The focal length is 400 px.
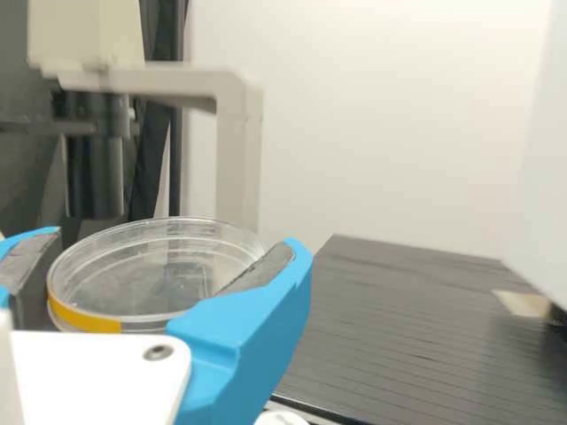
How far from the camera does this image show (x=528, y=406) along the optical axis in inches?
11.97

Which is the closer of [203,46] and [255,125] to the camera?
[255,125]

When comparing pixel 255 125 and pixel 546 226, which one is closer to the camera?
pixel 255 125

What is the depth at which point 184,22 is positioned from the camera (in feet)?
3.312

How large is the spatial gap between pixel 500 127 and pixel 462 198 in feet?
0.530

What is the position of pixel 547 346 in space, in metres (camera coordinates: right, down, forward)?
(0.269, 0.138, 0.408)

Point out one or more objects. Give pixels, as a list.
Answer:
- petri dish [146, 282]

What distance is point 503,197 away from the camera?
840 mm

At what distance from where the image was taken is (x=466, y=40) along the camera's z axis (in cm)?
81.6

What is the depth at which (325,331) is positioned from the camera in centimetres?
39.5

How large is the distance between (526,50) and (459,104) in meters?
0.156

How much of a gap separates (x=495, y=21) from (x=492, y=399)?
763 millimetres

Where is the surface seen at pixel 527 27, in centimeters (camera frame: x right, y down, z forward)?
(48.0, -36.1, 78.5)

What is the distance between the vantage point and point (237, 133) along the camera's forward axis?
285 mm

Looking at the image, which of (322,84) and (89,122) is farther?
(322,84)

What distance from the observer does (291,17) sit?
916 millimetres

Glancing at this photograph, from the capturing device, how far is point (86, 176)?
0.341m

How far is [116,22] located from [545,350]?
497 millimetres
